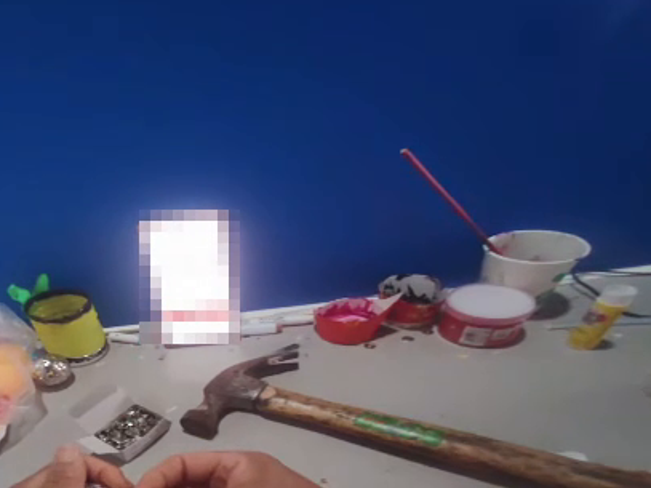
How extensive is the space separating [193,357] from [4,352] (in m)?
0.182

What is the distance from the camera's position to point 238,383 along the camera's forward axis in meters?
0.402

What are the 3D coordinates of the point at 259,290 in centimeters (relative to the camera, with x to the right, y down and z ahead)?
(-6.0, 5.5, 52.0)

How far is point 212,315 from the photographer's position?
0.480m

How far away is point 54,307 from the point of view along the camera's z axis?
1.465ft

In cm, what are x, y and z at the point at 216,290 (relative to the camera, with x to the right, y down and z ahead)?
(-9.8, 5.1, 49.0)

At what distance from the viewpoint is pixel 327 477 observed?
33.7 cm

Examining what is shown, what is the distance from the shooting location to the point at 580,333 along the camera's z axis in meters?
0.503

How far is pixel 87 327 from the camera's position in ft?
1.451

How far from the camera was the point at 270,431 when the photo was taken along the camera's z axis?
0.372 metres

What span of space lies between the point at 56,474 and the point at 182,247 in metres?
0.310

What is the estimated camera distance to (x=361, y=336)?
50.9cm

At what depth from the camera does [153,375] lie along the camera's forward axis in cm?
43.5

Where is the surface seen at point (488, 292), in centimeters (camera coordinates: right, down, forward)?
(13.6, 6.0, 51.6)
